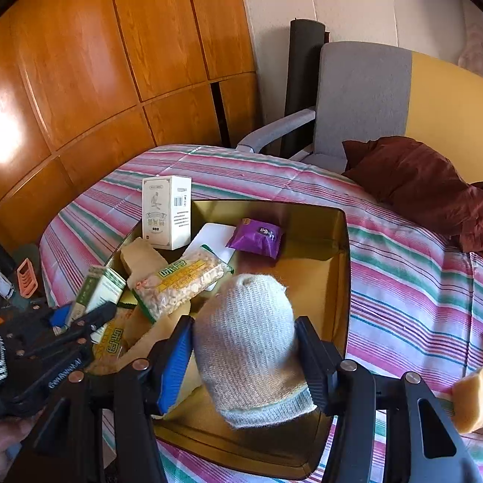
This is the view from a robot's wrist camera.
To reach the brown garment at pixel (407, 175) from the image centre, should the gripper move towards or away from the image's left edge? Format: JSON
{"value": "away from"}

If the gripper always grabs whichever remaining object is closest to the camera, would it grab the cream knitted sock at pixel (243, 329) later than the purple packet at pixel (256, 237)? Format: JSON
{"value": "no"}

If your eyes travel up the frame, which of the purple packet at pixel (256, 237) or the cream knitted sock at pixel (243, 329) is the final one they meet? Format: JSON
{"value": "the purple packet"}

